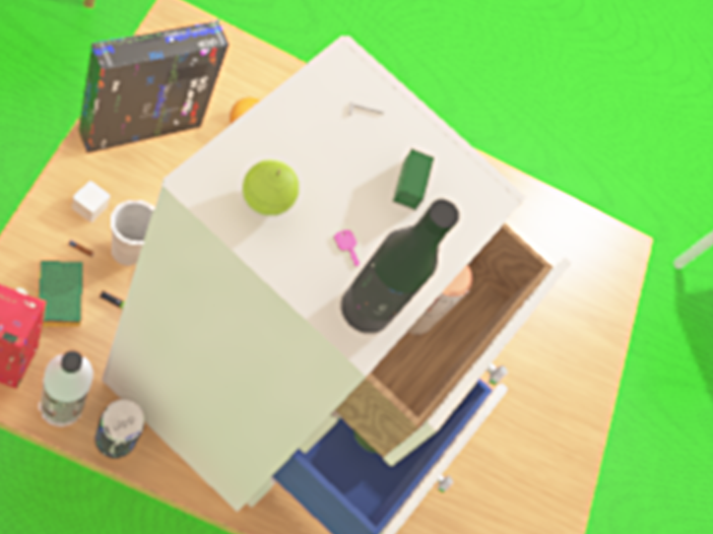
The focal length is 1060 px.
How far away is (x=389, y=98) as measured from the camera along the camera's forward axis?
1276 mm

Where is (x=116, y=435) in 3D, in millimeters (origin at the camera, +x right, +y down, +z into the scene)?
(-347, 242, 1579)

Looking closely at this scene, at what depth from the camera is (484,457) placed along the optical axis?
6.081 ft

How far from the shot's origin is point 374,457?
5.268ft

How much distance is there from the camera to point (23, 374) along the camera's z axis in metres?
1.66

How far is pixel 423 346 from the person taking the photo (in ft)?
4.38

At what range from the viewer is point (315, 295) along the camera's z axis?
3.741 feet

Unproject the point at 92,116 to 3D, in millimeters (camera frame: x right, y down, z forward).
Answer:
(-436, -249, 1758)

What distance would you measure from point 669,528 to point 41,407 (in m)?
1.64

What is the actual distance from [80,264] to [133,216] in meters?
0.11

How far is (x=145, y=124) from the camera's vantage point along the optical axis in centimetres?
185.1

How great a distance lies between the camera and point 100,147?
6.096 ft

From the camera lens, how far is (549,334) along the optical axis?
199.5 centimetres

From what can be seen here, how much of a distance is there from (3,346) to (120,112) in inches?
18.10

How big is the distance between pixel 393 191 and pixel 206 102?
29.27 inches

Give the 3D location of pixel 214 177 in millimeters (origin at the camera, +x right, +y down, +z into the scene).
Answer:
(-155, -98, 1161)

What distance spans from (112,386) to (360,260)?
679 millimetres
